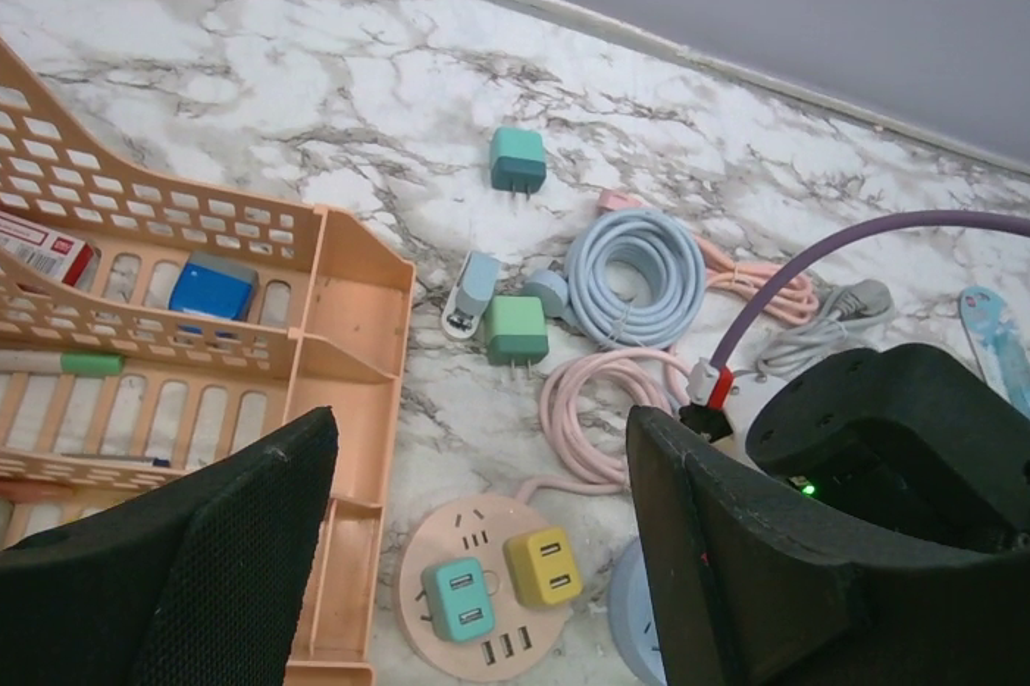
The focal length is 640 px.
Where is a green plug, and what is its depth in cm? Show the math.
Location: (513, 325)
Edges: (515, 297), (515, 363)
Size in the image = 363 - 297 = 66 px
Actual size ≈ 4.8 cm
Depth = focal length × actual size / size in the image = 640 × 4.8 / 66 = 46.5 cm
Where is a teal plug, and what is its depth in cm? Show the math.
Location: (517, 153)
Edges: (517, 128), (517, 191)
Size in the image = 191 - 128 = 63 px
Actual size ≈ 5.2 cm
Depth = focal length × actual size / size in the image = 640 × 5.2 / 63 = 52.8 cm
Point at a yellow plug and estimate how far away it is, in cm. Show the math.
Location: (547, 583)
Edges: (532, 533), (554, 606)
Size in the image = √((554 - 532)² + (606 - 533)²) = 76 px
Actual size ≈ 4.1 cm
Depth = focal length × actual size / size in the image = 640 × 4.1 / 76 = 34.5 cm
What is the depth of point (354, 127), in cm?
50.7
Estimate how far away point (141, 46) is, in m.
0.475
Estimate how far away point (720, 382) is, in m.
0.302
